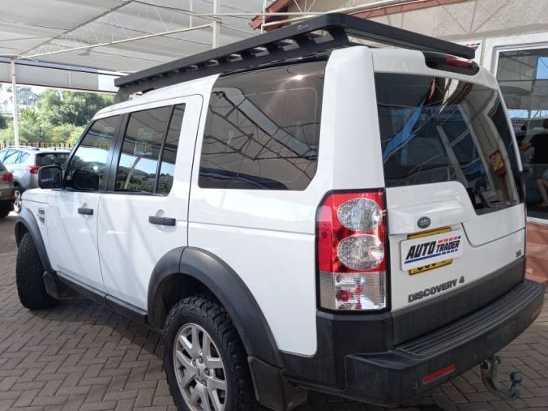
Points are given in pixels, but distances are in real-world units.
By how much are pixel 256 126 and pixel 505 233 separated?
149 centimetres

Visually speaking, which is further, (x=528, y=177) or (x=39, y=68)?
(x=39, y=68)

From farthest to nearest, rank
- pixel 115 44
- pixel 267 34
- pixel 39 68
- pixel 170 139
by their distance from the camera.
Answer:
pixel 39 68 > pixel 115 44 > pixel 170 139 > pixel 267 34

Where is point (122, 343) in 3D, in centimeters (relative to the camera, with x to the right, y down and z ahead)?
(-127, 115, 373)

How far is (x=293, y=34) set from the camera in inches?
81.5

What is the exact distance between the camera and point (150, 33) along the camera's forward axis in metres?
14.6

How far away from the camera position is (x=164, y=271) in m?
2.50

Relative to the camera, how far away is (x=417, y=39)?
2341 millimetres

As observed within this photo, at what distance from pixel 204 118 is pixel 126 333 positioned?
93.4 inches

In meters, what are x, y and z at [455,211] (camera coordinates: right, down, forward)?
(0.84, 0.03, 2.04)

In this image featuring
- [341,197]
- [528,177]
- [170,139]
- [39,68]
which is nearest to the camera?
[341,197]

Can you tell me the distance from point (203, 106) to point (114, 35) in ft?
47.1

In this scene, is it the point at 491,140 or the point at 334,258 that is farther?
the point at 491,140

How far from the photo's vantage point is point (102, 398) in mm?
2924

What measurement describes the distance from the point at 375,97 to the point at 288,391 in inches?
53.0

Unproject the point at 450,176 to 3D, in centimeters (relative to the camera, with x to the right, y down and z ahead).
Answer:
(85, -14, 211)

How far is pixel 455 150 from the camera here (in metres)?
2.21

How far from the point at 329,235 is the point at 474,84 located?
4.43 ft

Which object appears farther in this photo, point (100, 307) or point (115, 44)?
point (115, 44)

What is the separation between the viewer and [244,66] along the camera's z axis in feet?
7.86

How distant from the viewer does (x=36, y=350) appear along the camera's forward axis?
3.62 meters

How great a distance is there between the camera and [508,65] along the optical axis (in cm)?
607

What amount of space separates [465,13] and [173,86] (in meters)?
5.11
